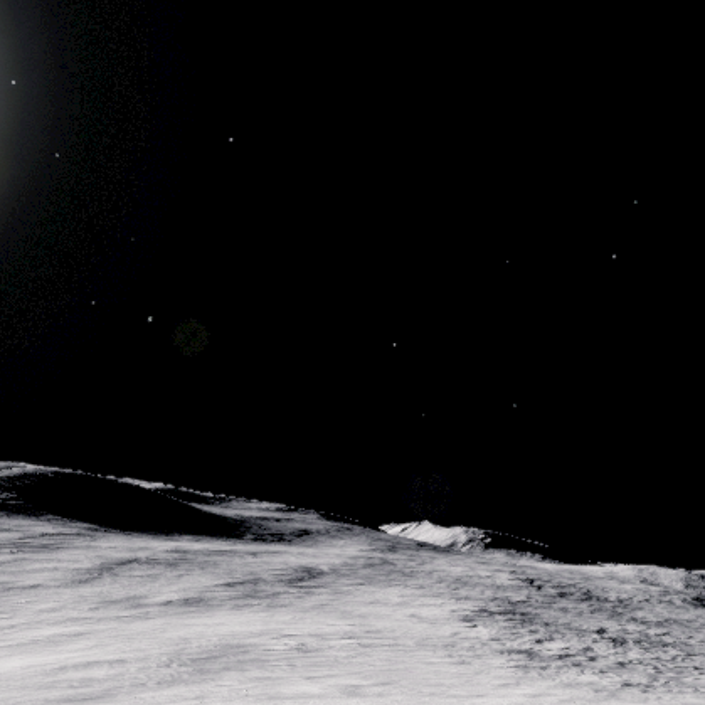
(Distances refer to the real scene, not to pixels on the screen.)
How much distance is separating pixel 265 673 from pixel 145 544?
58.0 meters

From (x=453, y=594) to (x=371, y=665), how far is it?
116 feet

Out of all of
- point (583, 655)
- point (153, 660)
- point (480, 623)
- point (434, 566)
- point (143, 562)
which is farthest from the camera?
point (434, 566)

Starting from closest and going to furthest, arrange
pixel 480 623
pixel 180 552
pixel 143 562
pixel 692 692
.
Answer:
pixel 692 692, pixel 480 623, pixel 143 562, pixel 180 552

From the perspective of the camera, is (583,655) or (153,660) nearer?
(153,660)

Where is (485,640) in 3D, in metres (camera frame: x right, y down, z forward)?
(6.67, 14.99, 27.00)

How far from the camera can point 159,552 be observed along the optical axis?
57.9m

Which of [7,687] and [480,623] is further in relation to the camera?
[480,623]

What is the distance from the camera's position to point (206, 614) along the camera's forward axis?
29463 mm

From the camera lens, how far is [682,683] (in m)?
17.6

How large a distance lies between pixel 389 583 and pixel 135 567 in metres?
24.9

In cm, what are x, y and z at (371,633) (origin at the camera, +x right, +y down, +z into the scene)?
(85, 1453, 2621)

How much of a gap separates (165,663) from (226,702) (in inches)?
298

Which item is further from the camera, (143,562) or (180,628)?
(143,562)

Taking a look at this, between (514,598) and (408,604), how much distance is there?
16.9m

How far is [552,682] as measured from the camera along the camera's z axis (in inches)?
599

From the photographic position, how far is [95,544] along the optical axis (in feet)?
196

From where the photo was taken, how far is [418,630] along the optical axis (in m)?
28.6

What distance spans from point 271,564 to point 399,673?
149 feet

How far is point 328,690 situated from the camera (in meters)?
12.4

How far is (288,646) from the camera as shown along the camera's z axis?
69.0 feet

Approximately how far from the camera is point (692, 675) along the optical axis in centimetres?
2117

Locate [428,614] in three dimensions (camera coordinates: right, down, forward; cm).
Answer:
(504, 1837, 3597)
